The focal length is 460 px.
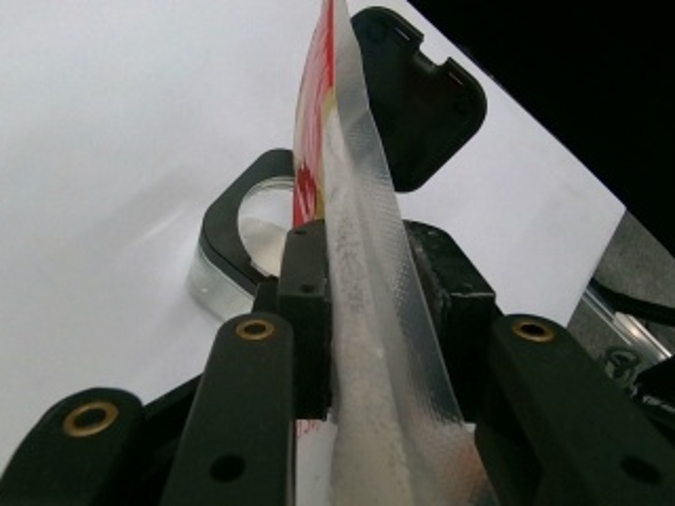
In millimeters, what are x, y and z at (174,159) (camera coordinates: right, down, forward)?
(-110, -63, 303)

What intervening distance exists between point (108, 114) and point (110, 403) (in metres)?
0.287

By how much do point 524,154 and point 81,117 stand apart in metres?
0.369

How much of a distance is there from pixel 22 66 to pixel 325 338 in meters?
0.317

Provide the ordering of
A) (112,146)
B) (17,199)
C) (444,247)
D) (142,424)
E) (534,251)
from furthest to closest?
(534,251)
(112,146)
(17,199)
(444,247)
(142,424)

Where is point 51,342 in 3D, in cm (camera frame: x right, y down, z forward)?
(-15.3, 4.8, 23.7)

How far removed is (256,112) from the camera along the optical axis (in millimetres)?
342

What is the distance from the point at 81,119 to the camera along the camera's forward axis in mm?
288

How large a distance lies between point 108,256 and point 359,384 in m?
0.234

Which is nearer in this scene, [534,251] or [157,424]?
[157,424]

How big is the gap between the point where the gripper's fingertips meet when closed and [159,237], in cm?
20.5

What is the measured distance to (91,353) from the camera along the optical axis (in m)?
0.243

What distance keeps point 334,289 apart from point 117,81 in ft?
0.964

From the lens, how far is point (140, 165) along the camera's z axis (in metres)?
0.292

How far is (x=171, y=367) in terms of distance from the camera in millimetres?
256

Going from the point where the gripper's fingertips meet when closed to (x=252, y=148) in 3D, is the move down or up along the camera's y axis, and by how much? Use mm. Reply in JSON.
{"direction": "up", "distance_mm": 77}

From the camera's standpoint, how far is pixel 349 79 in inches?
4.95

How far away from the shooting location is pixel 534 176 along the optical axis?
0.428m

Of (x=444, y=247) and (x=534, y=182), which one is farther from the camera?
(x=534, y=182)

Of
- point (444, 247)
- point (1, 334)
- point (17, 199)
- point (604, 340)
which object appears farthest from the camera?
point (604, 340)

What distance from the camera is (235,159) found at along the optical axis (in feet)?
1.051

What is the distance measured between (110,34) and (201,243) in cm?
20.9

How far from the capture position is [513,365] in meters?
0.069

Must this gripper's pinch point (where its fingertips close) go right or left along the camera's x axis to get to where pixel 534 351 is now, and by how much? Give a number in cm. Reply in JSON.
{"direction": "right", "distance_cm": 2.5}

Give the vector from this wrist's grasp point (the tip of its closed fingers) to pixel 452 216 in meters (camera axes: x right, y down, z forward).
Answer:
(0.088, -0.032, 0.264)

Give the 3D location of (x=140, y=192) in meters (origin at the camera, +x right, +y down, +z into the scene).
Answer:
(-0.125, -0.038, 0.285)

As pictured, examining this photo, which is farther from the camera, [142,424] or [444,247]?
[444,247]
